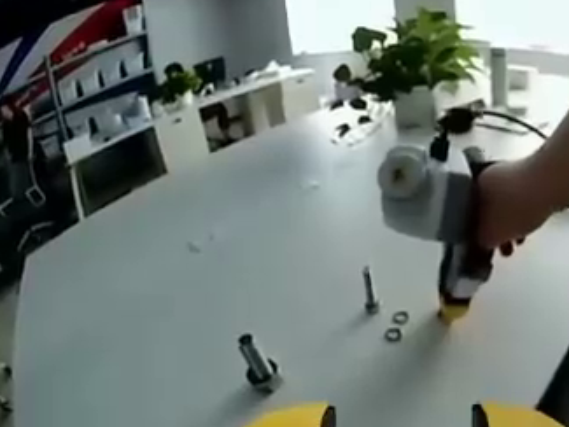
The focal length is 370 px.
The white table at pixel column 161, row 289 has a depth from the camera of 57.6 centimeters.
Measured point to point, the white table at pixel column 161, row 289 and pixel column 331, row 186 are 38.8 centimeters apart.
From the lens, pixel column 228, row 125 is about 435.7 centimeters away.
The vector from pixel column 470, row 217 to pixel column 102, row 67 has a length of 589.4 centimeters.
